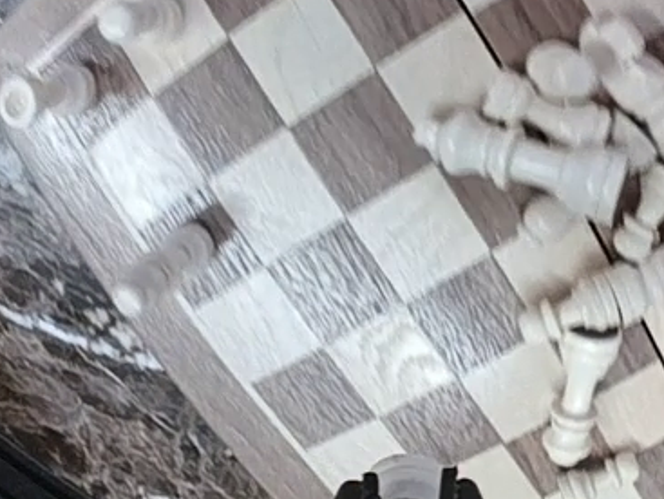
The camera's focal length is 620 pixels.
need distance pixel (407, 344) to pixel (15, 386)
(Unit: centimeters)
approximately 18.4 cm
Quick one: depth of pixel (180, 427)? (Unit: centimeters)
approximately 24.4 cm
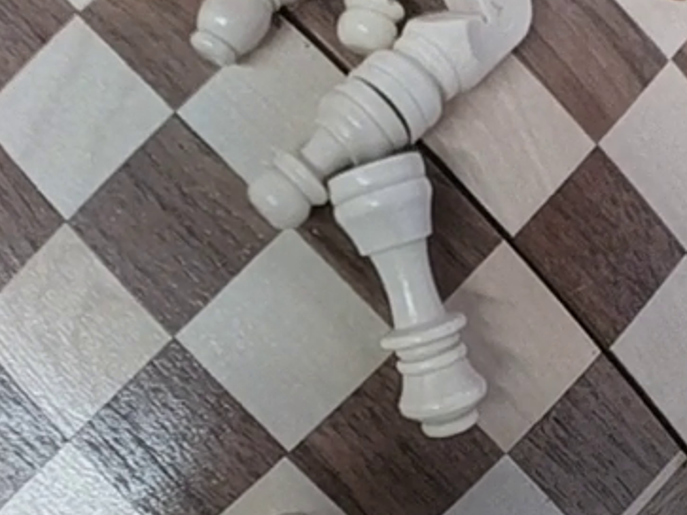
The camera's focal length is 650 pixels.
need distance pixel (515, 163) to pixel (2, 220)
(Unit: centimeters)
approximately 10.1 cm
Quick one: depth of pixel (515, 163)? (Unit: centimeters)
approximately 12.4 cm
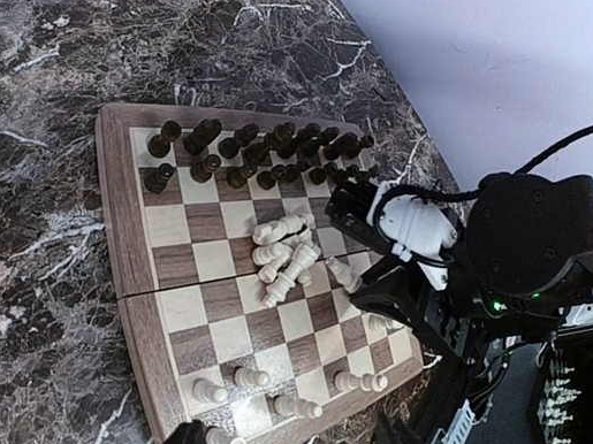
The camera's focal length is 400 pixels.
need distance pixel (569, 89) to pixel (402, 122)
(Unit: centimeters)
approximately 28.9 cm
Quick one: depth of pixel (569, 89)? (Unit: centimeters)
approximately 50.0 cm
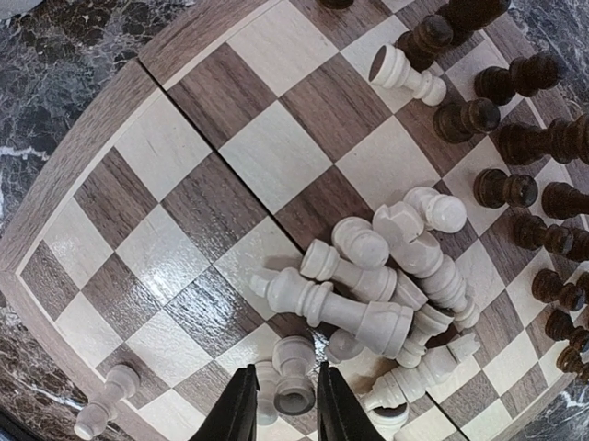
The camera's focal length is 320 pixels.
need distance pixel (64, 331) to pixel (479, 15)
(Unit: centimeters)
approximately 21.9 cm
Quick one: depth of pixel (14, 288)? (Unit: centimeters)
approximately 12.1 cm
